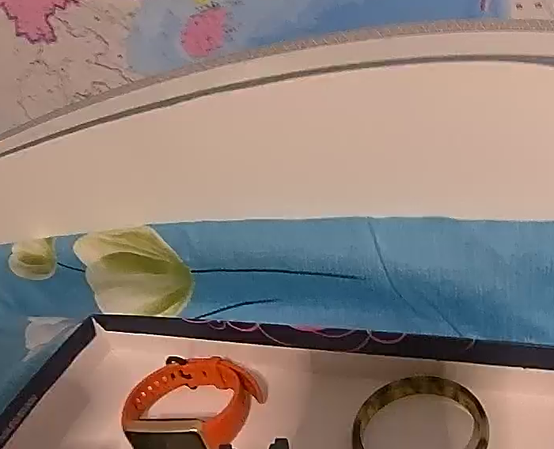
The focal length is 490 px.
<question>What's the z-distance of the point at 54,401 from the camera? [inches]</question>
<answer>10.4</answer>
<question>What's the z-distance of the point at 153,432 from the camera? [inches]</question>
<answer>8.0</answer>
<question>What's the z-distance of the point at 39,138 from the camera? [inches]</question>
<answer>15.0</answer>
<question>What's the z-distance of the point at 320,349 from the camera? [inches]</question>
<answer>9.3</answer>
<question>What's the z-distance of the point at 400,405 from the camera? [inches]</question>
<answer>8.3</answer>
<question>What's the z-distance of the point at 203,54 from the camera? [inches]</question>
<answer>11.3</answer>
